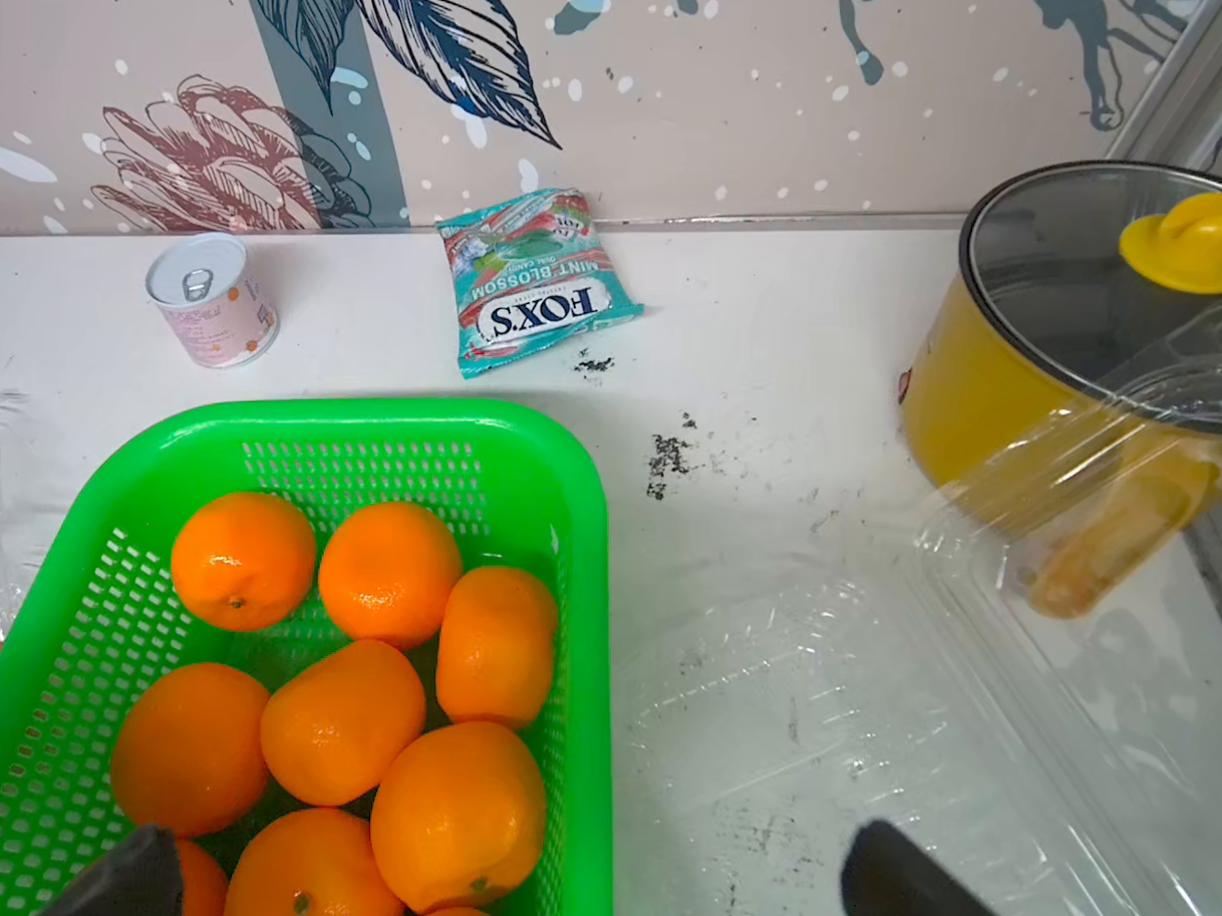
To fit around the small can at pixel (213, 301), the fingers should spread 2.6 inches.
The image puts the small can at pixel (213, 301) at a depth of 18.8 inches.
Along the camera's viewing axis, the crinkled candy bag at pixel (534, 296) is 19.3 inches out.
